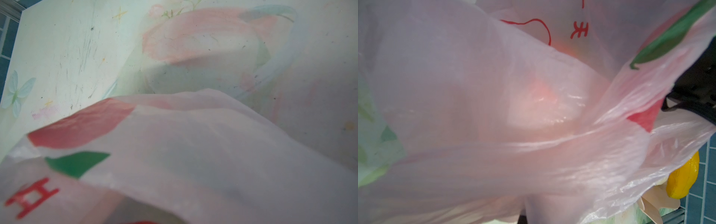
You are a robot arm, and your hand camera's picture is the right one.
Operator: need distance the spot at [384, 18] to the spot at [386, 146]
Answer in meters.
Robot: Roughly 0.107 m.
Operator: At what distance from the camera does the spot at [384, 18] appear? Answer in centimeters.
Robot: Roughly 11.0 cm.
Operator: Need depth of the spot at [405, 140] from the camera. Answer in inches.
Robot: Roughly 4.8 in.
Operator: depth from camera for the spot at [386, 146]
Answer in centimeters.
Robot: Roughly 11.9 cm.
